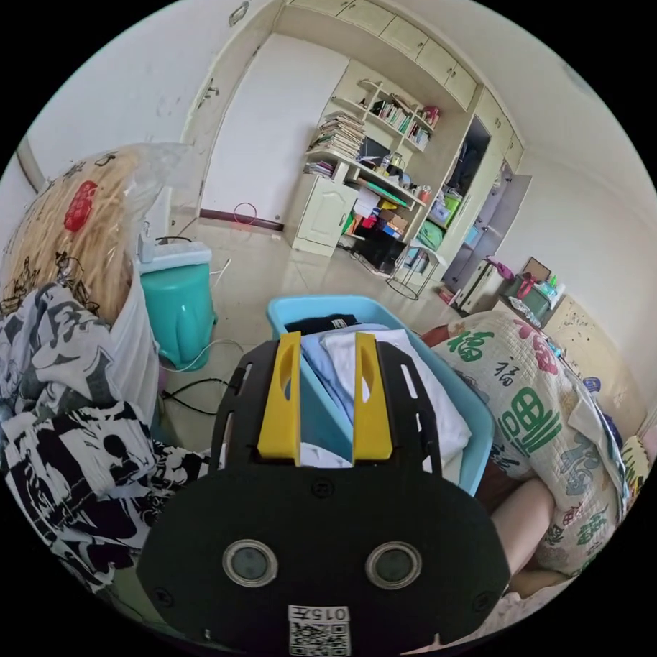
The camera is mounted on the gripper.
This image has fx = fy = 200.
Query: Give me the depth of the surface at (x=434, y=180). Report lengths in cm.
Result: Roughly 339.5 cm from the viewpoint.
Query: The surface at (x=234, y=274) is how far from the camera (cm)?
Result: The surface at (x=234, y=274) sits about 220.3 cm away.
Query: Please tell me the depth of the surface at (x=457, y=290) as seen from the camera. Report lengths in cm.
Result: 496.9 cm, roughly.
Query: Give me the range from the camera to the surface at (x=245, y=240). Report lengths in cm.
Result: 312.5 cm, roughly.
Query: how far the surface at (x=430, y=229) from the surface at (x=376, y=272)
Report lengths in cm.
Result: The distance is about 182.3 cm.
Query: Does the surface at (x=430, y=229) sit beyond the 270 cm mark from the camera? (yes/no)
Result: yes
